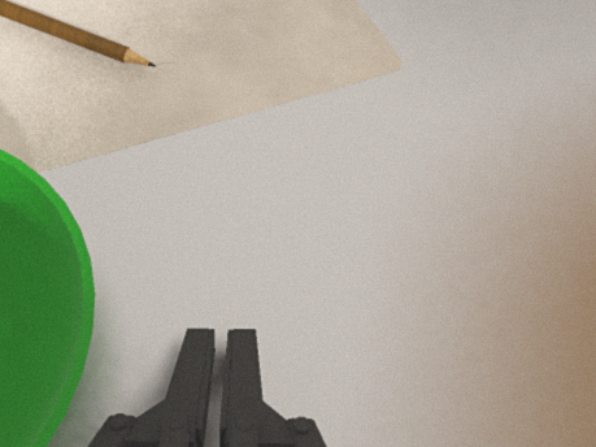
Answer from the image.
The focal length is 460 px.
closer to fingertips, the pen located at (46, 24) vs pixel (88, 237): pixel (88, 237)
